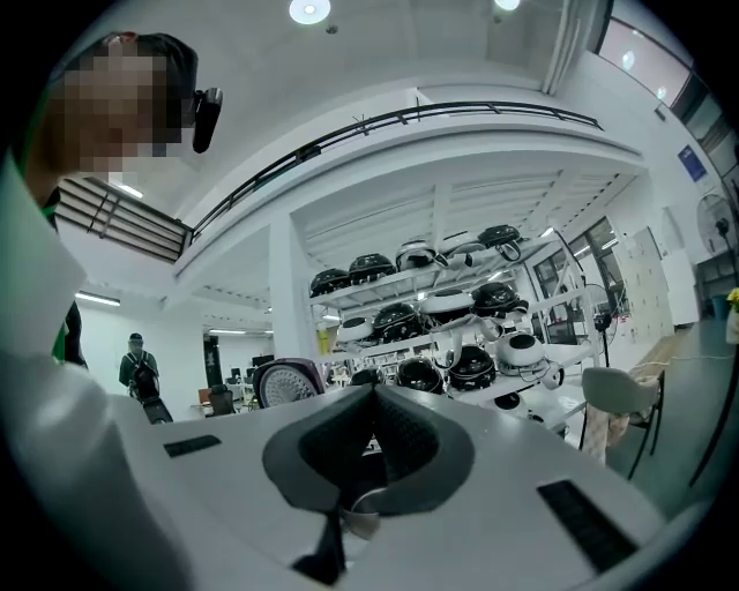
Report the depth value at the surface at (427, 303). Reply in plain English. Approximately 1.13 m.
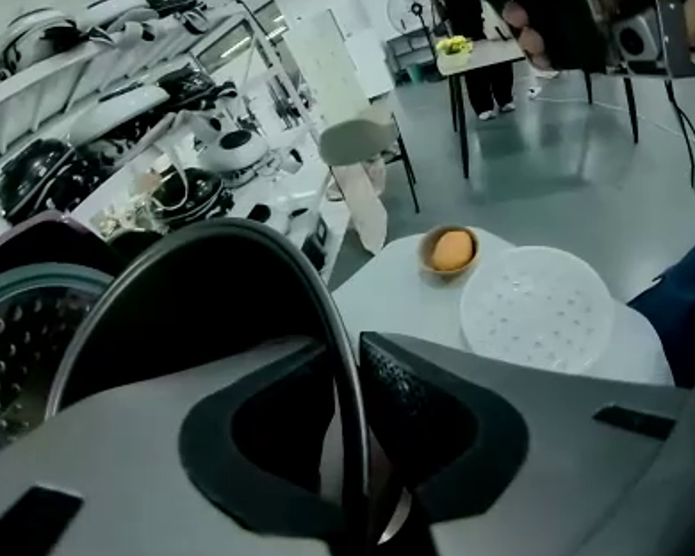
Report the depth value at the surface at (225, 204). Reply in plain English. Approximately 1.11 m.
